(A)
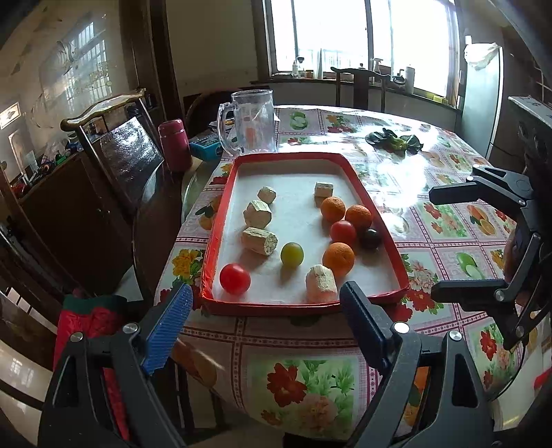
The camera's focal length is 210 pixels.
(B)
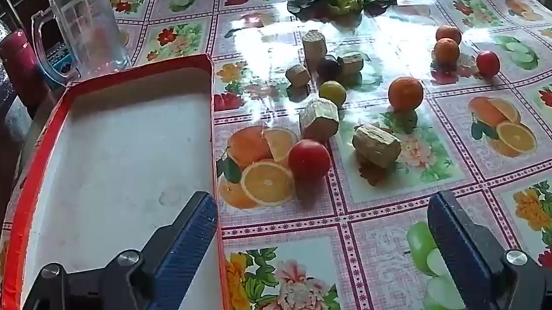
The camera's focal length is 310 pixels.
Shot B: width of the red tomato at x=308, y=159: 1.3 inches
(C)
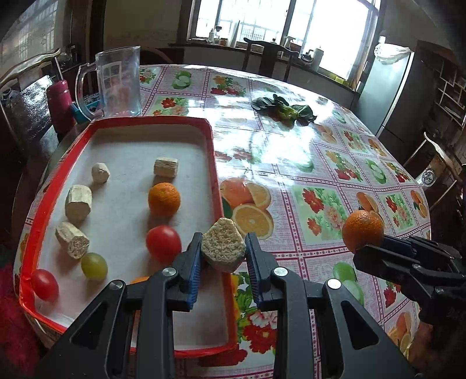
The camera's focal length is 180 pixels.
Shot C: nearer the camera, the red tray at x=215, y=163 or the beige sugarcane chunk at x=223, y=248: the beige sugarcane chunk
